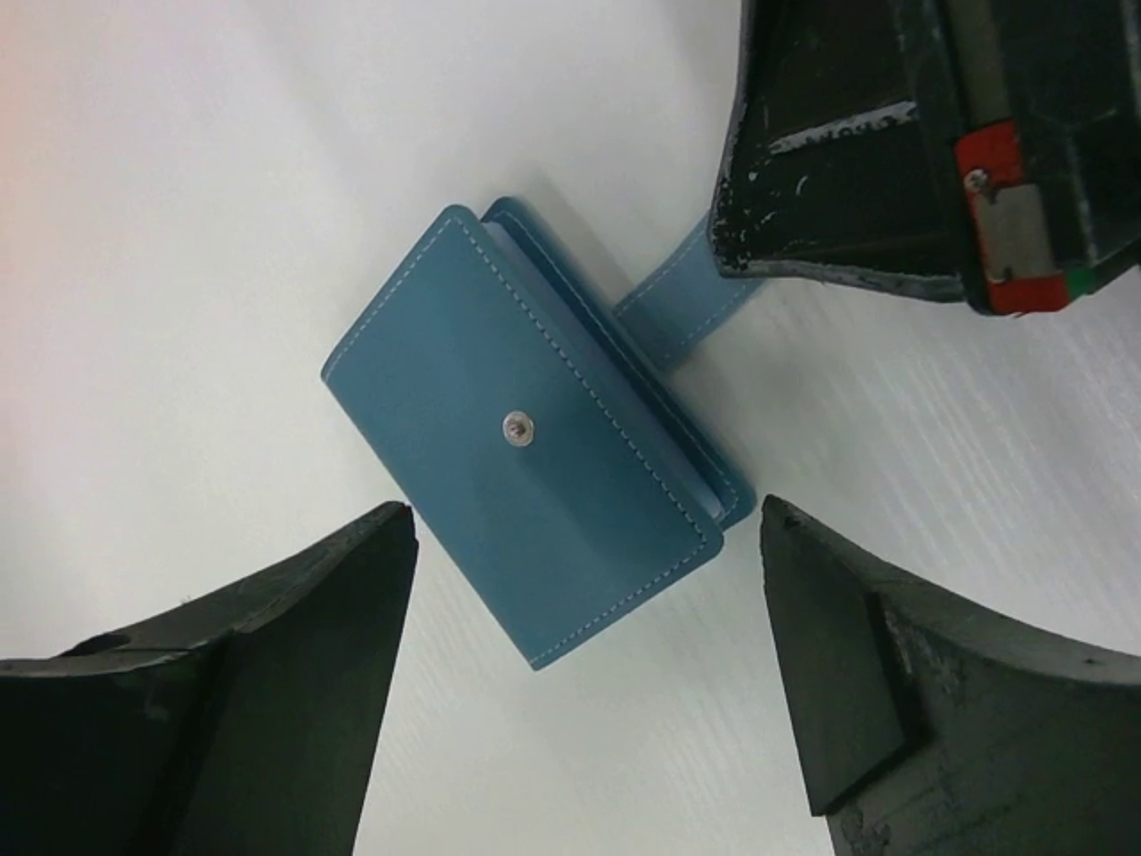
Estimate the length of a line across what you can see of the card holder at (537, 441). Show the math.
Real span ≈ 10.5 cm
Edge pixels: (399, 269), (654, 593)
Span in the image = sqrt((654 - 399)^2 + (593 - 269)^2) = 412 px
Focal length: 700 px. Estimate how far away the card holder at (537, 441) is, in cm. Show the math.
Distance from the camera = focal length * real span / span in the image = 700 * 10.5 / 412 = 17.8 cm
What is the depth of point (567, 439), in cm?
16.9
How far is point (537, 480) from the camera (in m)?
0.17
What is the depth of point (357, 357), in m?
0.19
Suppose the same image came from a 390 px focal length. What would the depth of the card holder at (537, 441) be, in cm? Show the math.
Distance from the camera = focal length * real span / span in the image = 390 * 10.5 / 412 = 9.9 cm
